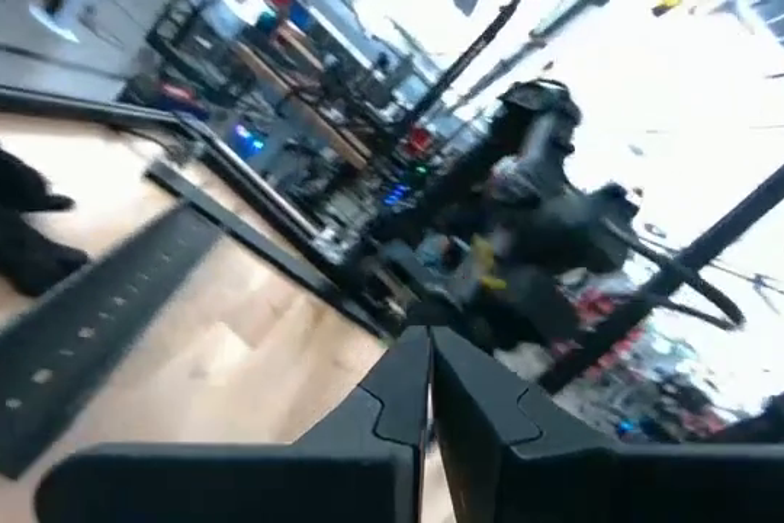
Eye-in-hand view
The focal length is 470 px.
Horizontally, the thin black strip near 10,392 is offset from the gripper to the left.
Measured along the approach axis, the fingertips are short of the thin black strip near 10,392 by 110mm.
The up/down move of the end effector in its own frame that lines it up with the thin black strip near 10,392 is 92mm down.
